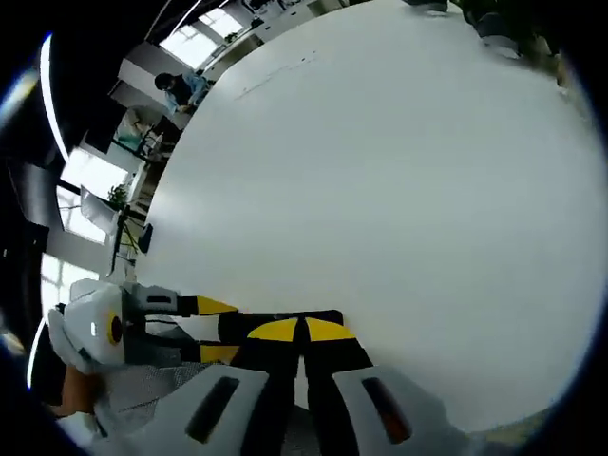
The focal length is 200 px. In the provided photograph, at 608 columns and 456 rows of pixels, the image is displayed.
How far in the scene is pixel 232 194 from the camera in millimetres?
287

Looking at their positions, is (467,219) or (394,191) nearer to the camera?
(467,219)

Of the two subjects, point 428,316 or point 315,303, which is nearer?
point 428,316

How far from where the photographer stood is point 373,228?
0.516 feet

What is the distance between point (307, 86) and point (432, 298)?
344 mm

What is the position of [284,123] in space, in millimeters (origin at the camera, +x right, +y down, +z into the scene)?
(-28, -160, 273)

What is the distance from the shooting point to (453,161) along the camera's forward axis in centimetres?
13.0

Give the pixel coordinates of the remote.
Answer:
(285, 314)

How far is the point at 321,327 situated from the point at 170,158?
902mm

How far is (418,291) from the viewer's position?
0.405 ft

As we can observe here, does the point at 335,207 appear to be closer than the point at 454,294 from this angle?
No

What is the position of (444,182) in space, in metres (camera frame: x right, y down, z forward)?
(0.116, -0.038, 0.132)

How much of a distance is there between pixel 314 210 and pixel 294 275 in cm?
6.5

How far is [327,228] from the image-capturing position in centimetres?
18.2

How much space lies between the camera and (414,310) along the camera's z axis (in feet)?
0.40

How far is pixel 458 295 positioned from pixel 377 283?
6.5 centimetres

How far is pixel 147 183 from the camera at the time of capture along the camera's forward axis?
208.6 centimetres

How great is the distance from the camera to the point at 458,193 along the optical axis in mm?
123
